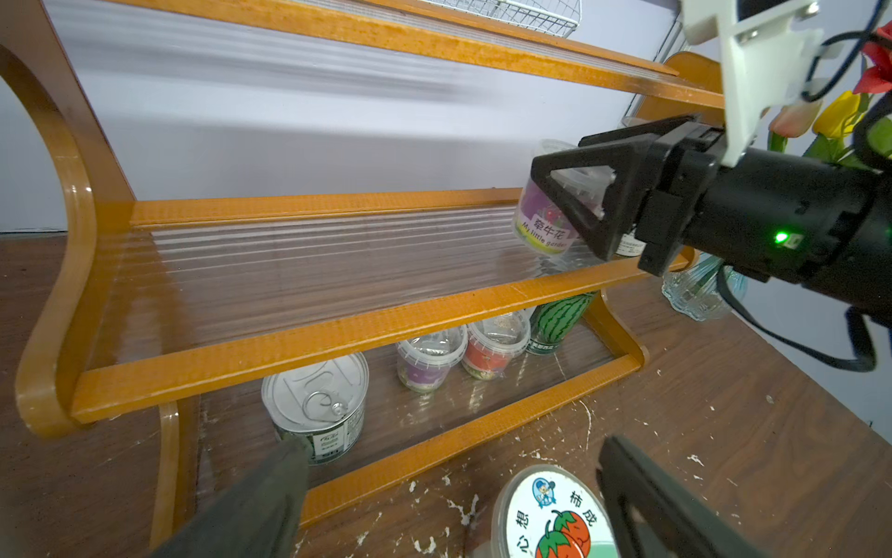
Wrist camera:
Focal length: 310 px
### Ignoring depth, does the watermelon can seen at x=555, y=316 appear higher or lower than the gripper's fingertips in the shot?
Higher.

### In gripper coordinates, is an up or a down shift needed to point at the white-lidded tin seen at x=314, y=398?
Down.

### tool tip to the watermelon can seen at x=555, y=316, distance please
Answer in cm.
27.1 centimeters.

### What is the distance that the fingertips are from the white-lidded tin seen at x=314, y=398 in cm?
17.3 centimeters.

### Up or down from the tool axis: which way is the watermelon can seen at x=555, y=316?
Down.

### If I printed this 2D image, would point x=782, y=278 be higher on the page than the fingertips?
Yes.

